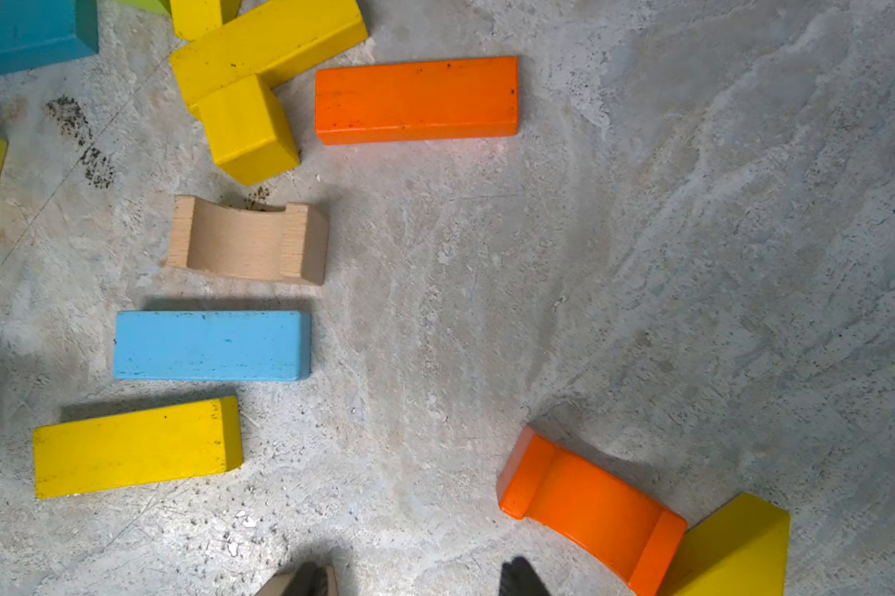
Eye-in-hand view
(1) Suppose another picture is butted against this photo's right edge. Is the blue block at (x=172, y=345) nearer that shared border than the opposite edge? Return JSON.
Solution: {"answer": "no"}
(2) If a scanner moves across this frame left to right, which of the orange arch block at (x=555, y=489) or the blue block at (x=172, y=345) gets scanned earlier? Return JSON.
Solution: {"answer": "the blue block"}
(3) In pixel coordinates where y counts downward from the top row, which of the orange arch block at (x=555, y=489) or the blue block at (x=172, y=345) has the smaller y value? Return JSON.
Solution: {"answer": "the blue block"}
